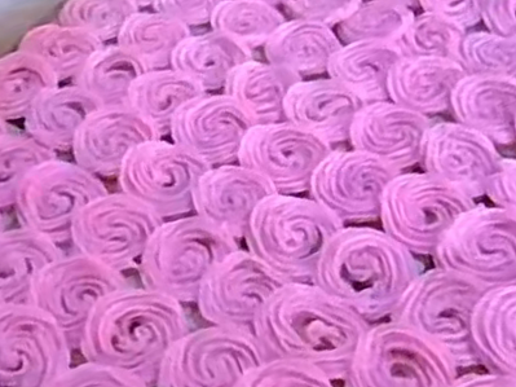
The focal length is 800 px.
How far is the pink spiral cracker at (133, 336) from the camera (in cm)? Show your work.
Endpoints: (96, 301), (185, 333)
True span ≈ 6.6 cm
Apparent span = √((185 - 96)² + (333 - 301)²) = 95 px
Distance from the camera = focal length × true span / apparent span = 800 × 6.6 / 95 = 55.6 cm
